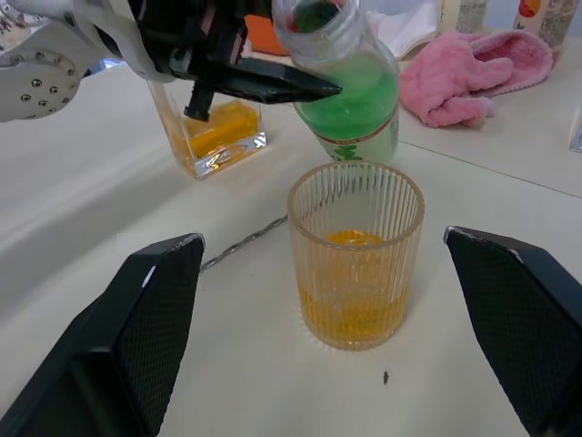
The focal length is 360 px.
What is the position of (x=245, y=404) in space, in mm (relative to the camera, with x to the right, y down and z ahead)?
(-26, 108, 203)

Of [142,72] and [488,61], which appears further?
[488,61]

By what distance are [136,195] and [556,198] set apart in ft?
1.265

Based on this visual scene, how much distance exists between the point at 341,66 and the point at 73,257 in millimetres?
264

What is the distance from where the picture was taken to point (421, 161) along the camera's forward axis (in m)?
0.353

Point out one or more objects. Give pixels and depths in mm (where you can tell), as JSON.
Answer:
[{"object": "juice bottle", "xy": [350, 96]}, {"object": "square bottle", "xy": [211, 132], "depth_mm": 352}]

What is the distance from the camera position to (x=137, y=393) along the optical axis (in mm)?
61

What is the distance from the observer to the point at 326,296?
0.192 m

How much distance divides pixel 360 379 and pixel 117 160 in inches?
13.88

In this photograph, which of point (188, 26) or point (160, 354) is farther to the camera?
point (188, 26)

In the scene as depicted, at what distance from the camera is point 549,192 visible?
30.5 centimetres

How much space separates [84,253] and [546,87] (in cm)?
55.1

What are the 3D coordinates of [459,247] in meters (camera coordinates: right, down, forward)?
(0.046, 0.008, 0.096)

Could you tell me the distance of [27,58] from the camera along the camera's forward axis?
0.752 feet

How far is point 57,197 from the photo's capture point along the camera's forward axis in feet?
1.200

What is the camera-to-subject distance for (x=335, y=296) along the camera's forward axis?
7.43 inches

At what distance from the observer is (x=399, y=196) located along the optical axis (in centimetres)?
19.1
